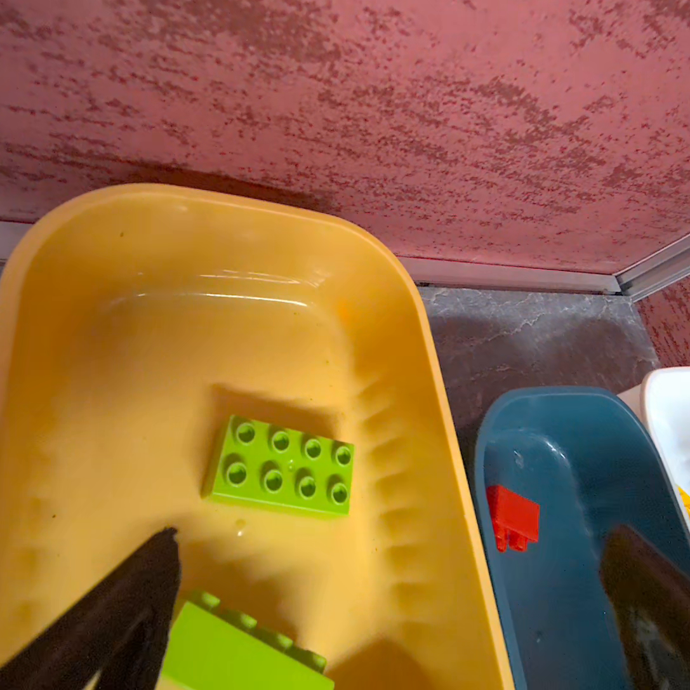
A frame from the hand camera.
Are both of these false from the camera's view: 'the lime green brick at 284,470 is right of the gripper' and 'the gripper is left of the lime green brick at 284,470'?

yes

Relative to the yellow tub at 182,308, is steering to the left a move toward or away from it?

toward

